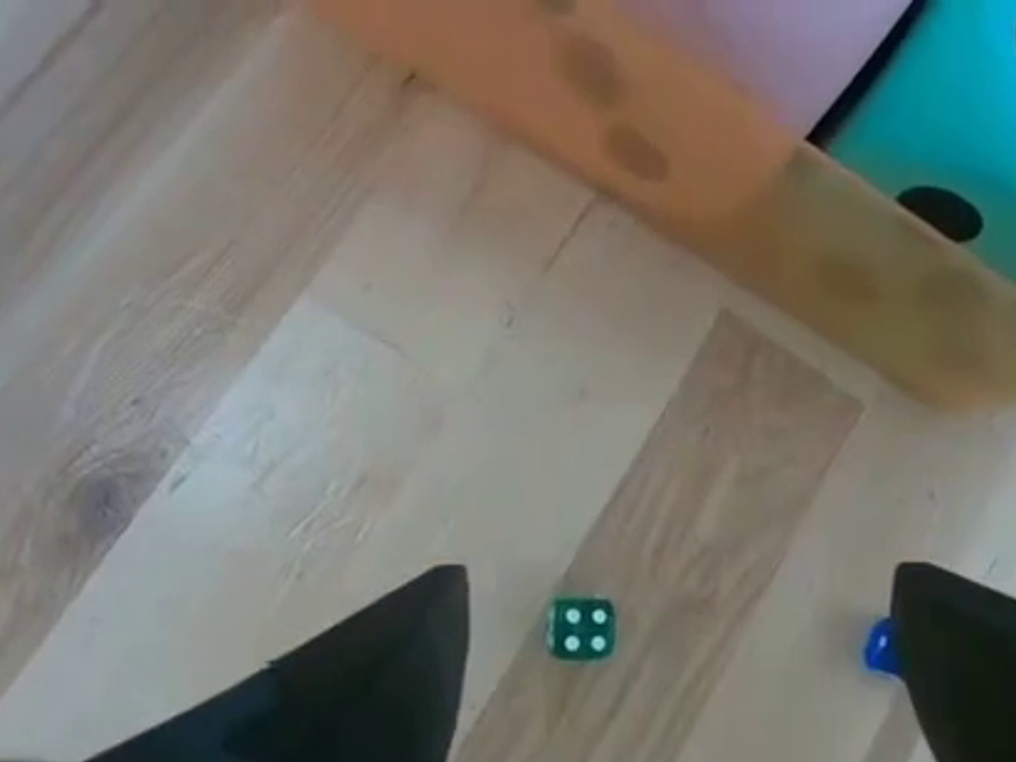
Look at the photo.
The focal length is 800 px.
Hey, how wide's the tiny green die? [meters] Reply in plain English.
Best guess: 0.015 m.
